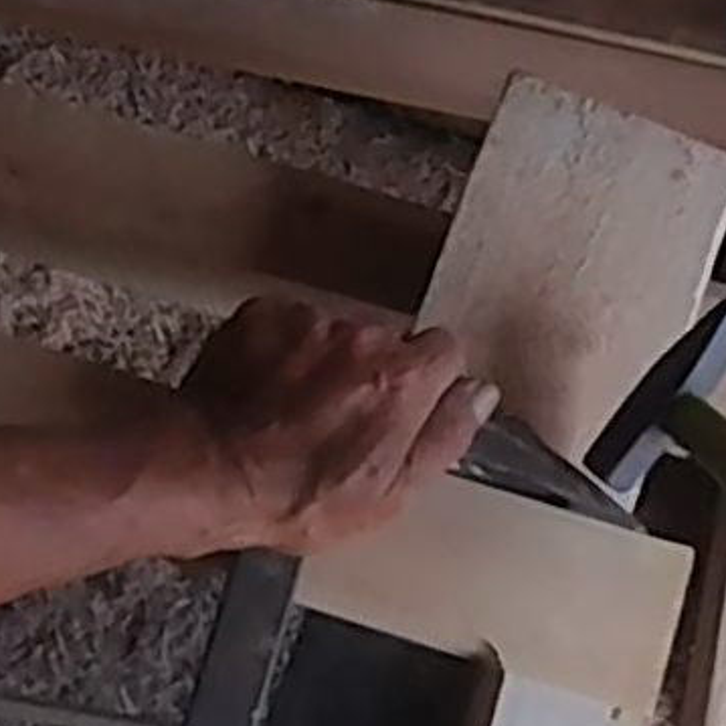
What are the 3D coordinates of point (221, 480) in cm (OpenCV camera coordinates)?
(-5.2, 4.3, 45.2)

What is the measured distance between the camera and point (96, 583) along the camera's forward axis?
1.186 metres

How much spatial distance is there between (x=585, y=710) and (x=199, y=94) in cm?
70.0

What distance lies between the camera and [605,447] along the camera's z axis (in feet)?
1.702

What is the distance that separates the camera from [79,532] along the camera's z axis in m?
0.412

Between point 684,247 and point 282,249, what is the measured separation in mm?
198

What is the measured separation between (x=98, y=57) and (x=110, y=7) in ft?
0.942

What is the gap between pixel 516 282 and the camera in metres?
0.559

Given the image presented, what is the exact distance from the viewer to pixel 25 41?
1004 mm

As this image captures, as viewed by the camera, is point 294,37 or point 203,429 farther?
point 294,37

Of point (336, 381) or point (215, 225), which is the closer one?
point (336, 381)

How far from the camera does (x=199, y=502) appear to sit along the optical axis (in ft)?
1.447

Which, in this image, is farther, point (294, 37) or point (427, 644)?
point (294, 37)

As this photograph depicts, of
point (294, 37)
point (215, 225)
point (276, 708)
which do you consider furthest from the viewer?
point (294, 37)

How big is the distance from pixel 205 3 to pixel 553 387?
0.346 meters

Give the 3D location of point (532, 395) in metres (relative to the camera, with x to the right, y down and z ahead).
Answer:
(0.075, 0.014, 0.555)

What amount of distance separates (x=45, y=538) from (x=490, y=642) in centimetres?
19.6

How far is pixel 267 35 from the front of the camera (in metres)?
0.764

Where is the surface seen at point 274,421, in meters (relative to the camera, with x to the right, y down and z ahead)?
(-0.034, 0.022, 0.470)

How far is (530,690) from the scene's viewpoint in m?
0.505

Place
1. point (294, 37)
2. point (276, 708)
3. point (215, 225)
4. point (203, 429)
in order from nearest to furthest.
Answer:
point (203, 429) → point (276, 708) → point (215, 225) → point (294, 37)

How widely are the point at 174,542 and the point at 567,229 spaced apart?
0.775 ft

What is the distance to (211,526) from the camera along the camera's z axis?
447 mm
